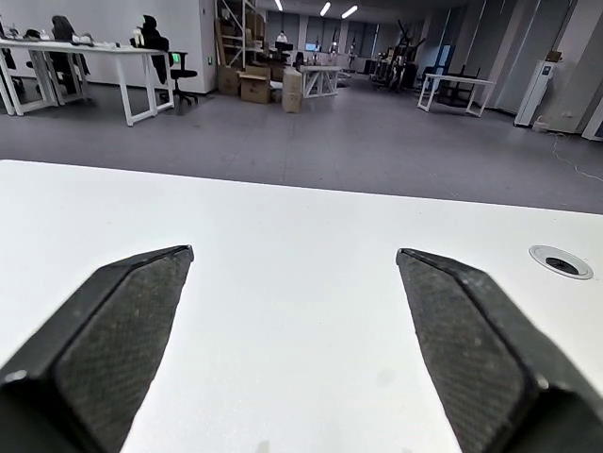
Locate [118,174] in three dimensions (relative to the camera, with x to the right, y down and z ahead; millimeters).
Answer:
(-239, -88, 370)

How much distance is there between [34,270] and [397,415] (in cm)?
27.9

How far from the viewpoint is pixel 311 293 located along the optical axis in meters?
0.228

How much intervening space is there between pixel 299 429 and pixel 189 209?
0.247 meters

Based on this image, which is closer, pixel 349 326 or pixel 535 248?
pixel 349 326

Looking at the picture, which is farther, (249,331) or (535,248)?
(535,248)

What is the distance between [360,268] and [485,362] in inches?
8.14

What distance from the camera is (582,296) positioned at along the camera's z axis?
0.258m

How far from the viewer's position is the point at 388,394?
6.58 inches

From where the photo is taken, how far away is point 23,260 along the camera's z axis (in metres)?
0.228

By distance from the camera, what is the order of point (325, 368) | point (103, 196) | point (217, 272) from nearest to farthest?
point (325, 368) < point (217, 272) < point (103, 196)

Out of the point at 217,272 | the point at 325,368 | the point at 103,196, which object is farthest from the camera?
the point at 103,196

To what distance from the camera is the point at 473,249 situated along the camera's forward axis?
12.19 inches

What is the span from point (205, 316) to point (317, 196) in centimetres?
22.6

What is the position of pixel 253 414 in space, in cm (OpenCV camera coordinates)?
(-2.6, 9.1, 15.1)

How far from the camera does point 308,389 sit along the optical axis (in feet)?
0.543

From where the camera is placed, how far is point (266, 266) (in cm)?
25.1

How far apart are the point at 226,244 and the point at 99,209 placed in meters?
0.149

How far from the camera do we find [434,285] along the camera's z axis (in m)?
0.074

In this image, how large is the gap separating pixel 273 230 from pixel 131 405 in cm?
24.0

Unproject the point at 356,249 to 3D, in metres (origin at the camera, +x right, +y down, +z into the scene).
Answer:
(0.054, 0.008, 0.287)

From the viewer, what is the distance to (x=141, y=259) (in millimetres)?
76

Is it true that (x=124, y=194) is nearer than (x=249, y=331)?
No
